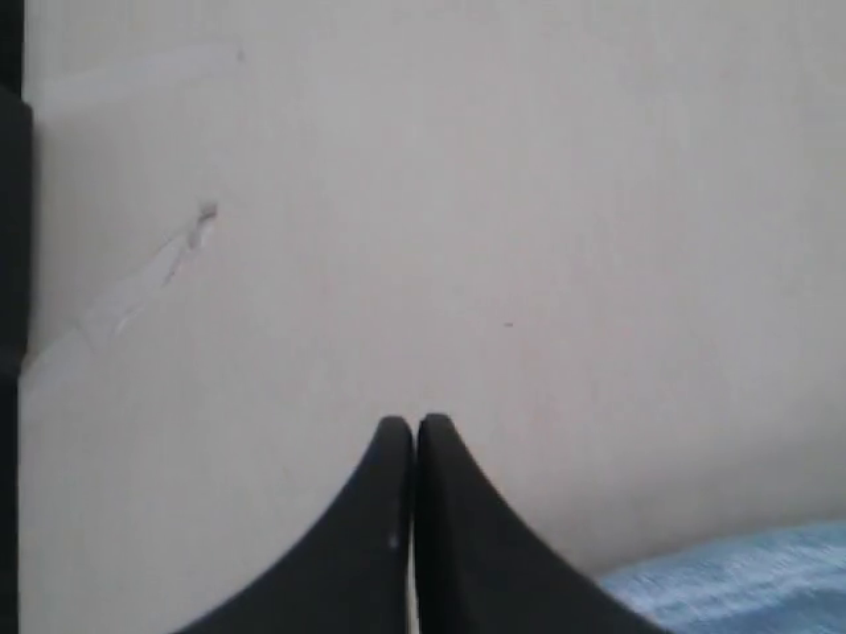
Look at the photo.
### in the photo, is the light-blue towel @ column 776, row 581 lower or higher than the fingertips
lower

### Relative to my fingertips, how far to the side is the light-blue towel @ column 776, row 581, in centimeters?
right 11.5cm

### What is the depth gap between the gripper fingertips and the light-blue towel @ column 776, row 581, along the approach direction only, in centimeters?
6.2cm

